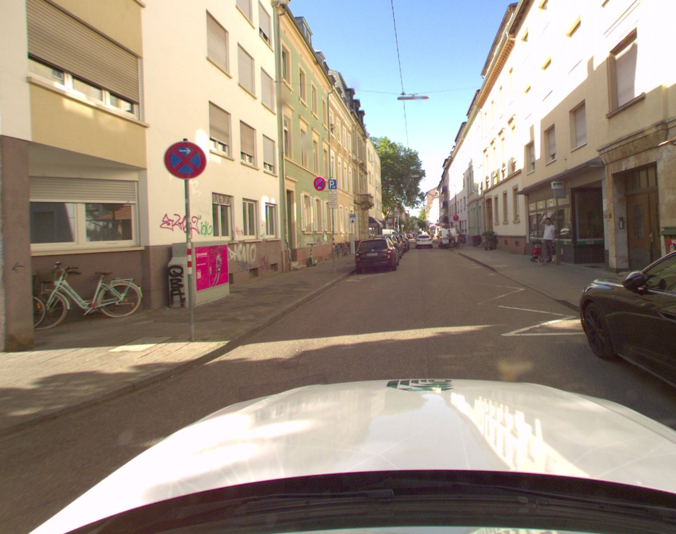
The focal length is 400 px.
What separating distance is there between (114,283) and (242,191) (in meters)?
5.90

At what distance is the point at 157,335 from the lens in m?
7.20

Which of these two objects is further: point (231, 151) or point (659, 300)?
point (231, 151)

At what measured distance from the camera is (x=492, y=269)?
50.2 feet

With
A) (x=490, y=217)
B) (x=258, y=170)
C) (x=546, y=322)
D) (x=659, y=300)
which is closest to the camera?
(x=659, y=300)

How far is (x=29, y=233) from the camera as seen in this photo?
23.0 ft

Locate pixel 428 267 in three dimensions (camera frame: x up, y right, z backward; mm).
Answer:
(-18, 4170, -17725)

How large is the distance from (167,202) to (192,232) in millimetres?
1242

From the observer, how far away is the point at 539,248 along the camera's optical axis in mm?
15523

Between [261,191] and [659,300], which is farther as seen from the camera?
[261,191]

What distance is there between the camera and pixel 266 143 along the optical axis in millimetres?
16519

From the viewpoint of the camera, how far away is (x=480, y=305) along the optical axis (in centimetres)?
800

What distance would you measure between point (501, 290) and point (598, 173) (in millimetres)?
5303

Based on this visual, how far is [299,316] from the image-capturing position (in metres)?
8.57

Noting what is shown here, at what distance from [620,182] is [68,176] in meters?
13.4

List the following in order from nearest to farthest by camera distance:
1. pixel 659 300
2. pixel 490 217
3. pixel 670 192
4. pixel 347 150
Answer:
pixel 659 300, pixel 670 192, pixel 490 217, pixel 347 150

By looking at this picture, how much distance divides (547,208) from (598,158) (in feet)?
18.9

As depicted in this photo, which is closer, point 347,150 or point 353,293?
point 353,293

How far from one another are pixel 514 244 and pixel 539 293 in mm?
14437

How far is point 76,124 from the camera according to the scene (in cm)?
775

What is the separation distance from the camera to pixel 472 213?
3849 centimetres

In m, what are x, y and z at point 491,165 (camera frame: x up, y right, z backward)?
(7.54, 11.64, -28.05)

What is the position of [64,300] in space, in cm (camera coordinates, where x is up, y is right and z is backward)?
(-56, -494, -862)
